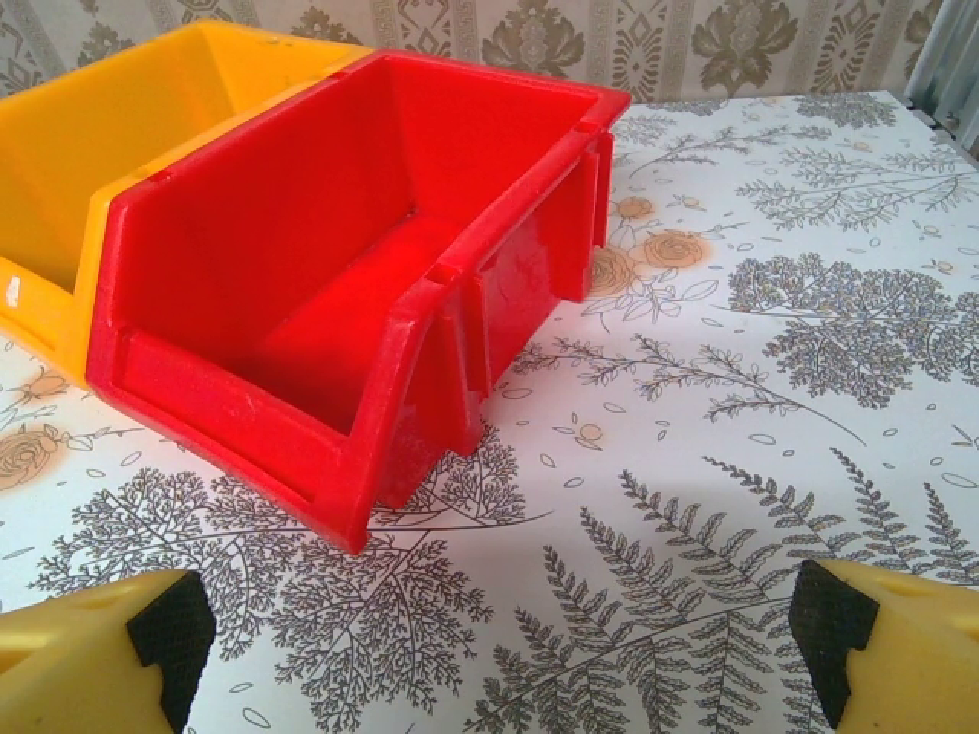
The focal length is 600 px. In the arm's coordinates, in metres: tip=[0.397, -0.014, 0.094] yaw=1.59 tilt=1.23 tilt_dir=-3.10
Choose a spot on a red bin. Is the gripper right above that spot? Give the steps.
Red bin: pixel (321, 286)
Where the gripper would land: (519, 731)
Gap right in the image ≈ -0.082 m
Gap up in the image ≈ 0.176 m
Image right, in the arm's axes = (cos(yaw), sin(yaw)) = (cos(1.59), sin(1.59)) = (-0.019, 1.000)
Image up, in the arm's axes = (-sin(yaw), cos(yaw)) = (-1.000, -0.019)
Move = gap right × image right + gap up × image up = -0.082 × (-0.019, 1.000) + 0.176 × (-1.000, -0.019) = (-0.174, -0.085) m
Goal = tip + move = (0.397, -0.014) + (-0.174, -0.085) = (0.223, -0.099) m
Length of the move = √((-0.174)² + (-0.085)²) = 0.194 m
Lined up (within 0.02 m)? 0.194 ≥ 0.02, so no
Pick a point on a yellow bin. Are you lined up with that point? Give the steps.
Yellow bin: pixel (83, 136)
Where the gripper would land: (519, 731)
Gap right in the image ≈ -0.191 m
Gap up in the image ≈ 0.229 m
Image right, in the arm's axes = (cos(yaw), sin(yaw)) = (cos(1.59), sin(1.59)) = (-0.019, 1.000)
Image up, in the arm's axes = (-sin(yaw), cos(yaw)) = (-1.000, -0.019)
Move = gap right × image right + gap up × image up = -0.191 × (-0.019, 1.000) + 0.229 × (-1.000, -0.019) = (-0.225, -0.195) m
Goal = tip + move = (0.397, -0.014) + (-0.225, -0.195) = (0.172, -0.209) m
Length of the move = √((-0.225)² + (-0.195)²) = 0.298 m
Lined up (within 0.02 m)? 0.298 ≥ 0.02, so no
